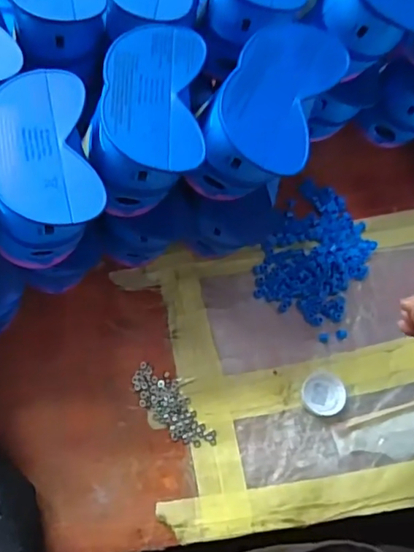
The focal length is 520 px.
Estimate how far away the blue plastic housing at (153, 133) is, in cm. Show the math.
Endpoints: (144, 26), (142, 214)
True size ≈ 11.9 cm
Apparent size = √((144 − 142)² + (214 − 26)²) = 188 px
Distance from the camera = focal length × true size / apparent size = 520 × 11.9 / 188 = 32.9 cm
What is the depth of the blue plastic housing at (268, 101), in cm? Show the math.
Endpoints: (305, 24), (227, 200)
True size ≈ 12.1 cm
Apparent size = √((305 − 227)² + (200 − 24)²) = 193 px
Distance from the camera = focal length × true size / apparent size = 520 × 12.1 / 193 = 32.6 cm
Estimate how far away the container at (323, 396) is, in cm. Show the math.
Endpoints: (301, 394), (346, 394)
True size ≈ 3.3 cm
Apparent size = 346 − 301 = 45 px
Distance from the camera = focal length × true size / apparent size = 520 × 3.3 / 45 = 38.1 cm
